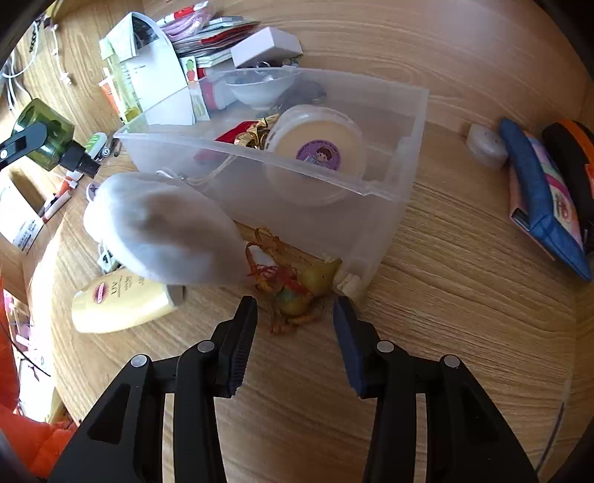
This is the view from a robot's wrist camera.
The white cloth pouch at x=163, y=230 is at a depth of 3.4in.
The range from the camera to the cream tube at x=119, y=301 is 4.4in.
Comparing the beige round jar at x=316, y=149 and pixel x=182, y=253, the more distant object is the beige round jar at x=316, y=149.
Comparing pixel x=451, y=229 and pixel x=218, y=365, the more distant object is pixel x=451, y=229.
